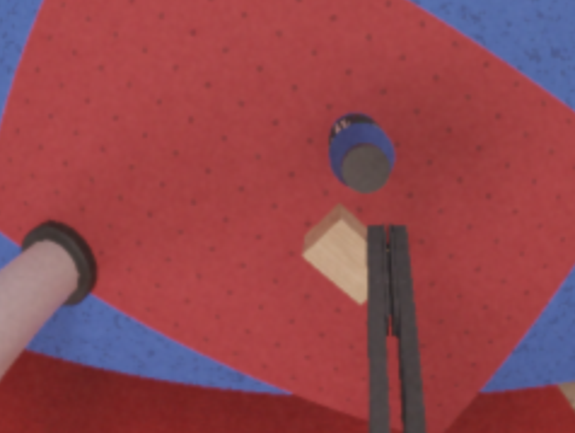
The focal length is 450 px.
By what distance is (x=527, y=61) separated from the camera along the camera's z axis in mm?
335

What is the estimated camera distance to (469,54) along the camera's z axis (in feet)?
1.111

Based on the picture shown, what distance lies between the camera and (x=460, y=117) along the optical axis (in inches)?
14.09

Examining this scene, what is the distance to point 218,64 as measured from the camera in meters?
0.361

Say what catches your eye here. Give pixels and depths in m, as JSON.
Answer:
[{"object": "bottle", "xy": [363, 158], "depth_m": 0.268}, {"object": "block", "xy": [339, 250], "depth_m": 0.364}]

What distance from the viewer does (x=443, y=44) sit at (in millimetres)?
338

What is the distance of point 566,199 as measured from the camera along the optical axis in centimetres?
37.4

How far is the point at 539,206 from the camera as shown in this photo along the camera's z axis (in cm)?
37.9

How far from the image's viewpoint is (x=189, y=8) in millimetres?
347

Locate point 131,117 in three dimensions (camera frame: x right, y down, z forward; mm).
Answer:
(-143, -84, 384)

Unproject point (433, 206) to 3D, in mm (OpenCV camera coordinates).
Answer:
(130, -7, 388)
